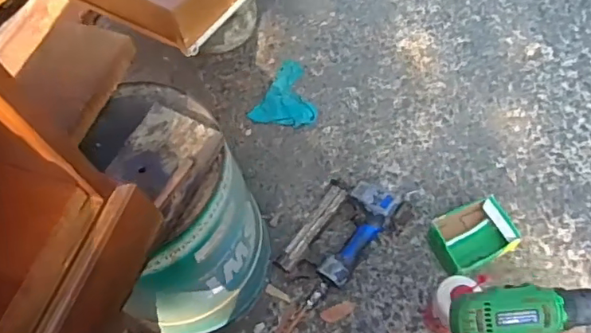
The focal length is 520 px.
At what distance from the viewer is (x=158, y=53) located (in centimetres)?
126.0

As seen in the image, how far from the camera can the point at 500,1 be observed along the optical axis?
1281 millimetres

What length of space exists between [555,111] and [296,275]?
65.3 centimetres

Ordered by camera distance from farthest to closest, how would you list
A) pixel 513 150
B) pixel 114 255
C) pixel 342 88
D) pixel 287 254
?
pixel 342 88
pixel 513 150
pixel 287 254
pixel 114 255

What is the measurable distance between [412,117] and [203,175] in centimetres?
61.5

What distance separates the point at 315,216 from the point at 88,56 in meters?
0.50

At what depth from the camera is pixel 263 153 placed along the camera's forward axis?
3.671 feet

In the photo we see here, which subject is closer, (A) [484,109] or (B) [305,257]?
(B) [305,257]

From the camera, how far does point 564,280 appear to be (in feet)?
3.01

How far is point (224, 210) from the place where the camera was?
68.6 cm

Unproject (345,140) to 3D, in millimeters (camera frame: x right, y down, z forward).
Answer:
(107, -55, 1104)

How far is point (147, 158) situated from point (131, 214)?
159 millimetres

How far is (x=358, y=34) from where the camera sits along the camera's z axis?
1.25 meters

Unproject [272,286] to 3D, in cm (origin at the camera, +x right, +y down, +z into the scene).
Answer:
(-4.3, 22.5, 96.8)

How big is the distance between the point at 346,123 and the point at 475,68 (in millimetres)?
329

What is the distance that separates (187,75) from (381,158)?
0.51 meters

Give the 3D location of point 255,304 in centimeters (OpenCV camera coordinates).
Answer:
(-7.5, 25.6, 95.6)

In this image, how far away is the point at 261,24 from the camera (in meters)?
1.29

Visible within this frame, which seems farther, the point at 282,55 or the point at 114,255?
the point at 282,55

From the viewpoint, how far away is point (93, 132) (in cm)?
71.4

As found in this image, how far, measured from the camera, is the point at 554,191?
1009mm

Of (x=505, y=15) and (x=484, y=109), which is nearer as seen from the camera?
(x=484, y=109)

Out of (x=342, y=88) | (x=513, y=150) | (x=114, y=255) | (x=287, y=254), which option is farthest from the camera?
(x=342, y=88)
